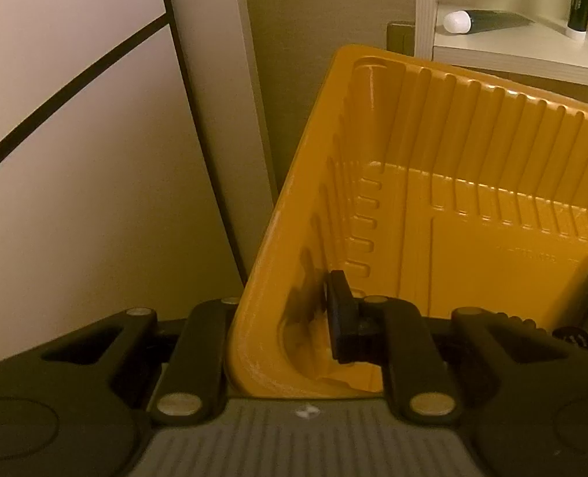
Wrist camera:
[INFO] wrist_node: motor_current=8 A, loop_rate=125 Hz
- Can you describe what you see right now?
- A black gripper is at the rim of a tilted orange-yellow plastic bin, with pale panels on the left and a light shelf holding a few items at the top right.
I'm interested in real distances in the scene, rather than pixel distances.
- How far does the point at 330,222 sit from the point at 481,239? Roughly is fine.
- about 111 millimetres
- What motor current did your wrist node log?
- 8 A
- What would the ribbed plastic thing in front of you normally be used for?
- Holding or storing things
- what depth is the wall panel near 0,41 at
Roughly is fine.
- about 194 millimetres
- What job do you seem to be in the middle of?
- Gripping or moving a plastic bin
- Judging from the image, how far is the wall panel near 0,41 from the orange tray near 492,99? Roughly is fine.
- about 297 millimetres
